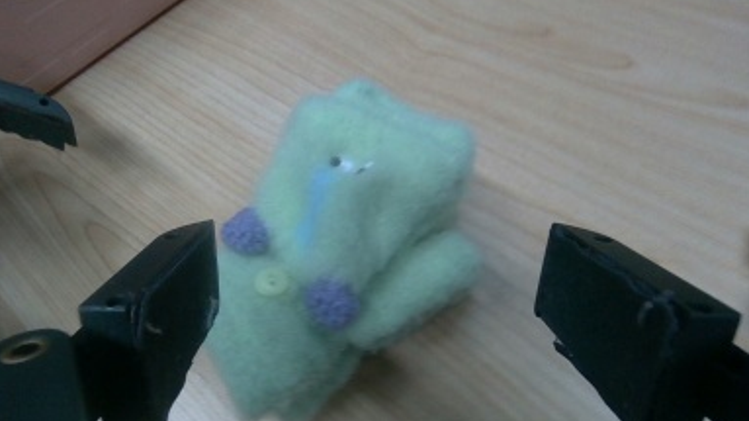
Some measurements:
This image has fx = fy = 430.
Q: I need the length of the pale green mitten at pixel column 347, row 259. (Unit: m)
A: 0.113 m.
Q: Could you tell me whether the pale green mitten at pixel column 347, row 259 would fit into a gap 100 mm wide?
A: Yes.
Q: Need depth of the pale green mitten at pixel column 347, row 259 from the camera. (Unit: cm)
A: 13.0 cm.
